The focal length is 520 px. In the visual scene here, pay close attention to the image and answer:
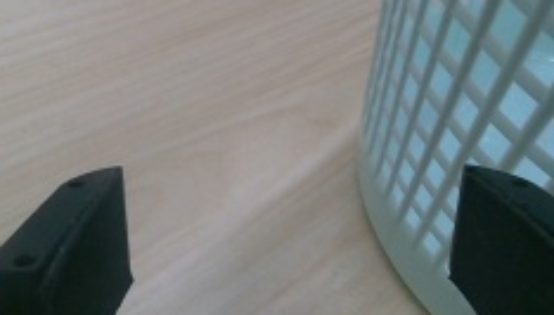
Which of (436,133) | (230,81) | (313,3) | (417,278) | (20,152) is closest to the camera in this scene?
(436,133)

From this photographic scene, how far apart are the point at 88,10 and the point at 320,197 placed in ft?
0.516

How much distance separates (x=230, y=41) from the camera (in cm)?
26.1

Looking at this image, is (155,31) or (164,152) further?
(155,31)

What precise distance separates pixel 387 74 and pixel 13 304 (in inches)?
5.17

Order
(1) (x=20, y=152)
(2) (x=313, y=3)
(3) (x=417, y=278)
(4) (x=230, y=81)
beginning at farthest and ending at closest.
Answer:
(2) (x=313, y=3) > (4) (x=230, y=81) > (1) (x=20, y=152) > (3) (x=417, y=278)

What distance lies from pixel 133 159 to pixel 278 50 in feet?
0.319

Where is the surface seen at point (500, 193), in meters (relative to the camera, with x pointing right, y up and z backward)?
(0.038, -0.006, -0.091)

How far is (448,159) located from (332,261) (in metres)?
0.071

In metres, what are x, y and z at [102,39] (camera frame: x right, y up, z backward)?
(-0.087, 0.059, -0.250)

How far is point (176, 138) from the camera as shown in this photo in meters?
0.217

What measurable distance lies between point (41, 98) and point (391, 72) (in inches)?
5.98

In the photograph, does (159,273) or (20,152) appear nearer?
(159,273)

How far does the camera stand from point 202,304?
0.174 m

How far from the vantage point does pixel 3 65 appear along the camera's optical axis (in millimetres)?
230

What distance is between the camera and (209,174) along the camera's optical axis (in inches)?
8.20

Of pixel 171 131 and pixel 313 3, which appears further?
pixel 313 3

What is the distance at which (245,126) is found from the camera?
22.7 centimetres

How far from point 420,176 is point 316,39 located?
0.138 m

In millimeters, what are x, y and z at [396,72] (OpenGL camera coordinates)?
(35, 25, -156)

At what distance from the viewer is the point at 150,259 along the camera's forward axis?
0.181m

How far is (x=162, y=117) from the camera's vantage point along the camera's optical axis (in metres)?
0.223

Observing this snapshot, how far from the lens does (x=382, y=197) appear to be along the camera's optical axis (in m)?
0.181
